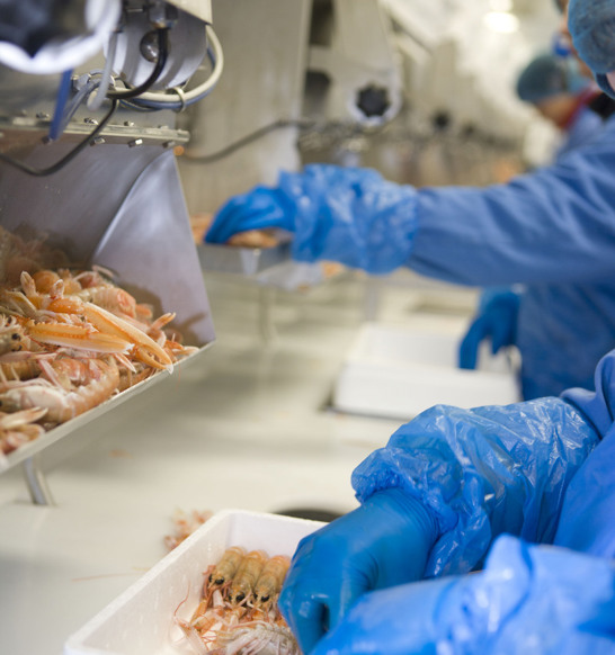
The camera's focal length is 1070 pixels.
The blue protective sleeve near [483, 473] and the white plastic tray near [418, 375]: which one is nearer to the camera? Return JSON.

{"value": "blue protective sleeve"}

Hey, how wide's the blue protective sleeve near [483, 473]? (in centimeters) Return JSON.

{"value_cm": 16.3}

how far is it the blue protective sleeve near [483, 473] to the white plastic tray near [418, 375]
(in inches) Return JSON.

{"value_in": 27.7}

